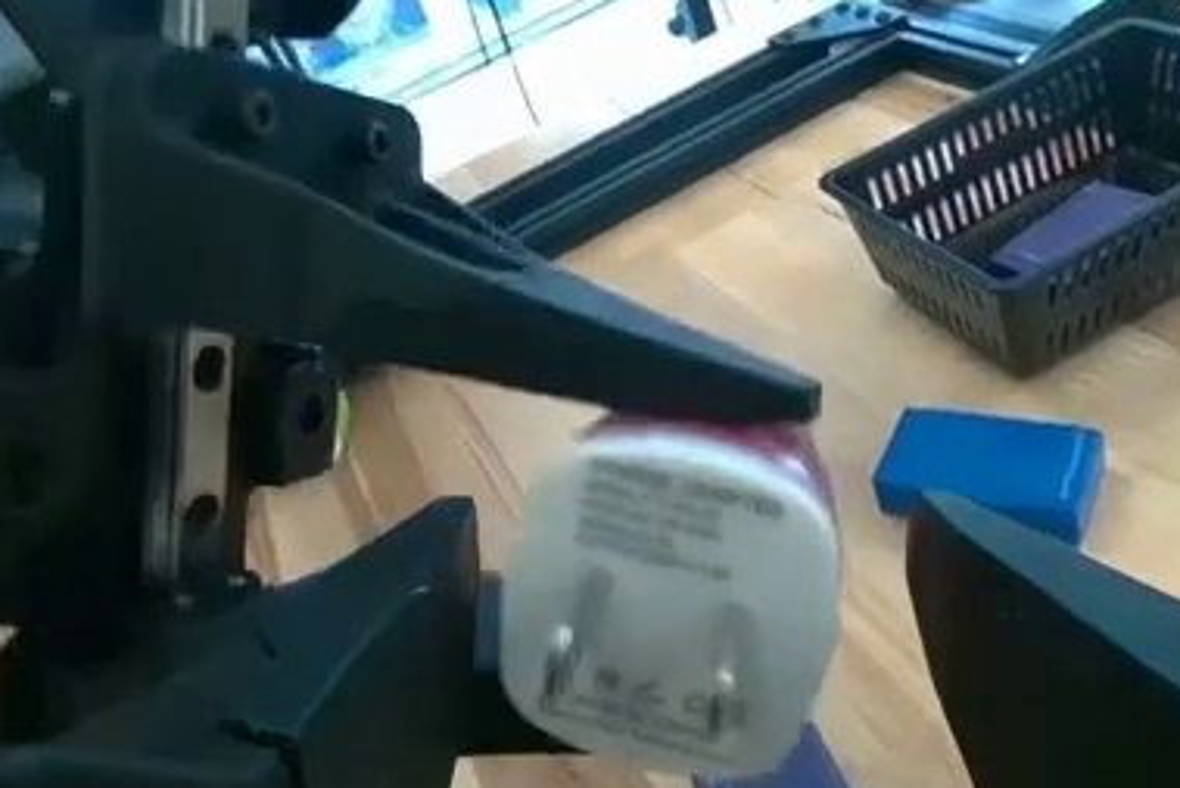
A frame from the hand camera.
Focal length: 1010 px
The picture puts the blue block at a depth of 0.307 meters.
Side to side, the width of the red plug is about 0.030 meters.
